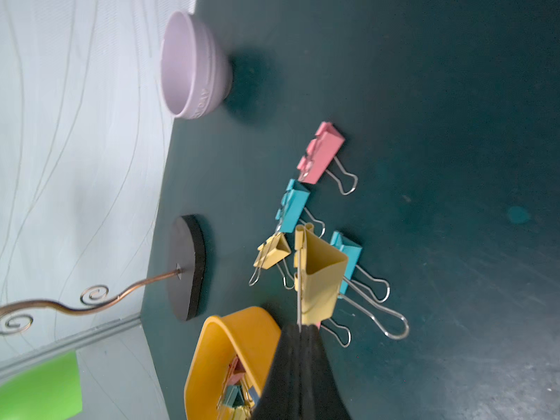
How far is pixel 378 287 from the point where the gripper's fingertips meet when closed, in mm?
128

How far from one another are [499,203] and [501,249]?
26mm

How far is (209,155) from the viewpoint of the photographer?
39.5cm

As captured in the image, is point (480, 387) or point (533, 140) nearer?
point (533, 140)

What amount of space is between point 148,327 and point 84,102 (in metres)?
0.615

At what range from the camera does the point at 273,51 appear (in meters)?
0.266

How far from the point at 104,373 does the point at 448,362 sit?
0.939 m

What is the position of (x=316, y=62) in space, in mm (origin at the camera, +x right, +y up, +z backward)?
(36, 133, -225)

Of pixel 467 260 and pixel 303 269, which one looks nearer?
pixel 303 269

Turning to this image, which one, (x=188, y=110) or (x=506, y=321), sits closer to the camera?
(x=506, y=321)

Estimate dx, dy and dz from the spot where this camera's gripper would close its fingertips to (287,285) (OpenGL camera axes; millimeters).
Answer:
(4, -33, -180)

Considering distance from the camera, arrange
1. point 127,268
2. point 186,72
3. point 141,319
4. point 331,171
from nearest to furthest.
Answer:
point 331,171, point 186,72, point 127,268, point 141,319

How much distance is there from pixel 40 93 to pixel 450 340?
59.9 centimetres

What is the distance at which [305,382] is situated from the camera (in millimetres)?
67

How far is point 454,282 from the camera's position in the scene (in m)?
0.156

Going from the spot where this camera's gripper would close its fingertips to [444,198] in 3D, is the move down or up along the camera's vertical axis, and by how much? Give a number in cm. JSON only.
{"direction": "up", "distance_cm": 5.6}

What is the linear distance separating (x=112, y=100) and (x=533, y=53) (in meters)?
0.557

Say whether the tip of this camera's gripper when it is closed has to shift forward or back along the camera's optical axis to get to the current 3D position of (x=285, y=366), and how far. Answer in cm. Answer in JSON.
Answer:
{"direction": "back", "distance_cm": 2.3}

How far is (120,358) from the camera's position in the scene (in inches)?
30.78

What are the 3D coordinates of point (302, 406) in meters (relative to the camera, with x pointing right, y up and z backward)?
(0.006, -0.048, -0.062)

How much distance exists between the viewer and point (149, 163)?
0.555 metres

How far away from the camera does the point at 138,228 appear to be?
65.5cm

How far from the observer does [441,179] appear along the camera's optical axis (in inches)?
6.15

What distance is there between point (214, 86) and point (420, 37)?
23.2 centimetres

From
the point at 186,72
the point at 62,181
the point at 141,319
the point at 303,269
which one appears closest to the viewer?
the point at 303,269

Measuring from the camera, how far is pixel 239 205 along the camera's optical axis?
33.8cm

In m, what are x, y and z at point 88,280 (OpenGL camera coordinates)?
(-0.522, -0.179, -0.676)
